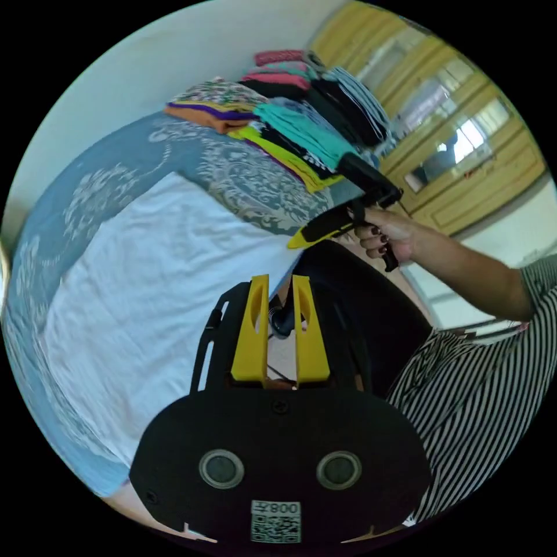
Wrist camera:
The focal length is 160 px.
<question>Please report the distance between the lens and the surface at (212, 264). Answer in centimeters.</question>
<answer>I'd estimate 27.5cm.</answer>
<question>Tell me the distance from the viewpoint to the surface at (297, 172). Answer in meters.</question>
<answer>0.447m.</answer>
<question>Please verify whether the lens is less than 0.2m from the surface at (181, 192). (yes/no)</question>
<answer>no</answer>
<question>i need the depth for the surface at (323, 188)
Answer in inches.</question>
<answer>The depth is 18.4in.</answer>
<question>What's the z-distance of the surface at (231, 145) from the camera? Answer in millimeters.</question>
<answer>I'd estimate 414mm.</answer>
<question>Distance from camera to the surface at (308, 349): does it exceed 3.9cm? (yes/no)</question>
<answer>yes</answer>
